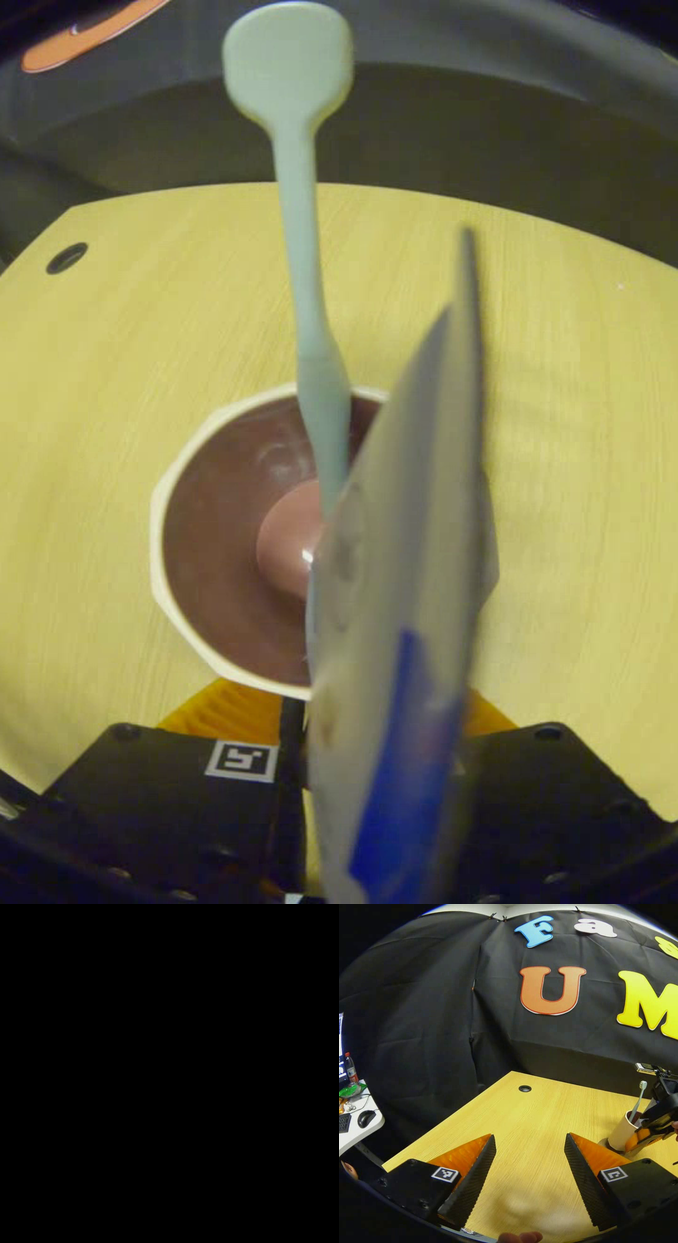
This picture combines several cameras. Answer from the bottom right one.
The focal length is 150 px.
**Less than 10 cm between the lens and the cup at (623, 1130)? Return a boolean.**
false

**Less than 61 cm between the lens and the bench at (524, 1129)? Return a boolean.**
true

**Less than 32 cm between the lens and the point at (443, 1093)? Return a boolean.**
false

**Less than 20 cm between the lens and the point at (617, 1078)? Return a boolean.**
false

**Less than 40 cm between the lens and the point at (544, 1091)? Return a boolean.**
false

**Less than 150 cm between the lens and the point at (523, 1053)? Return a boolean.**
true

